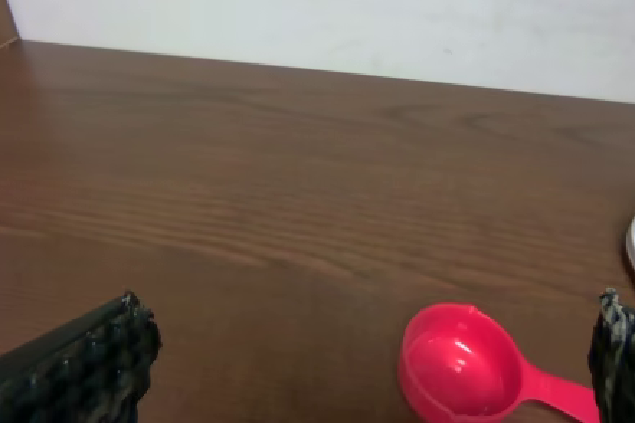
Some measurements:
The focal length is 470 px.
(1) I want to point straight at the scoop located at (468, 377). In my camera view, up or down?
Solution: down
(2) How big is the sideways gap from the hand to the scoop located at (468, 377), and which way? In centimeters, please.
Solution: right 5.0 cm
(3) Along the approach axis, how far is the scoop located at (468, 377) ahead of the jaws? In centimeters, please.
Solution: 10.4 cm
